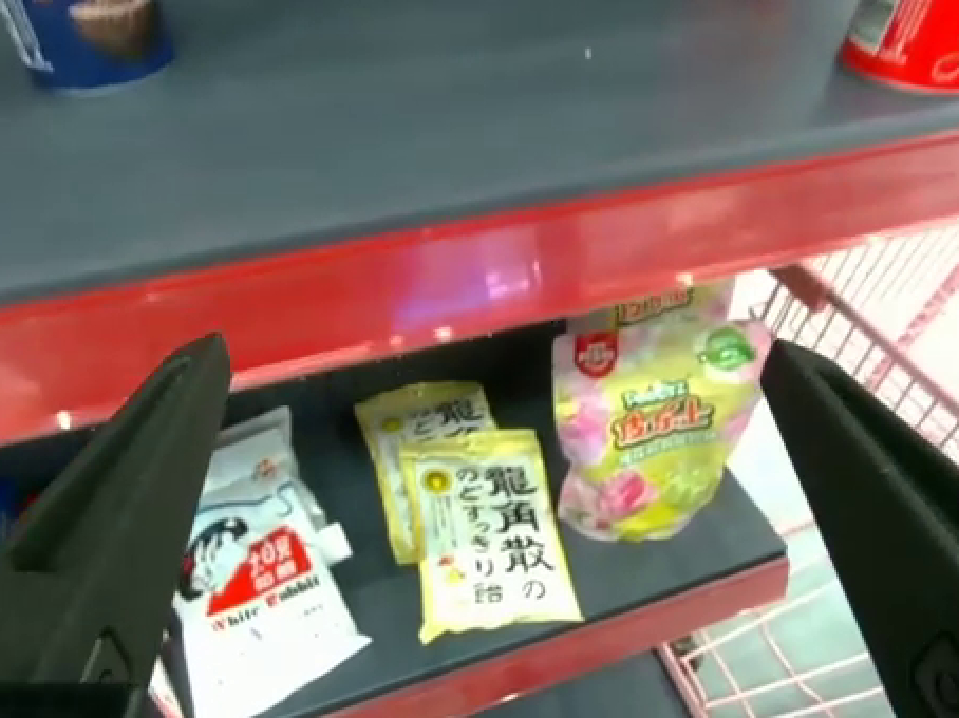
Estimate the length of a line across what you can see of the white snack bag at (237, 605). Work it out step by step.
Actual size ~ 11.7 cm
Opposite edges: (180, 629), (327, 569)
Apparent size = sqrt((327 - 180)**2 + (629 - 569)**2) = 159 px
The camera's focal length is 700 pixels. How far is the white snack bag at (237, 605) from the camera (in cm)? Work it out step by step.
Distance = focal length * actual size / apparent size = 700 * 11.7 / 159 = 51.5 cm
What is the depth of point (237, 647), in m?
0.529
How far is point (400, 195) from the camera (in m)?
0.243
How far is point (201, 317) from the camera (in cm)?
22.2
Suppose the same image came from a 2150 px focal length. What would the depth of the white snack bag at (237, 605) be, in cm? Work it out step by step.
Distance = focal length * actual size / apparent size = 2150 * 11.7 / 159 = 158.2 cm
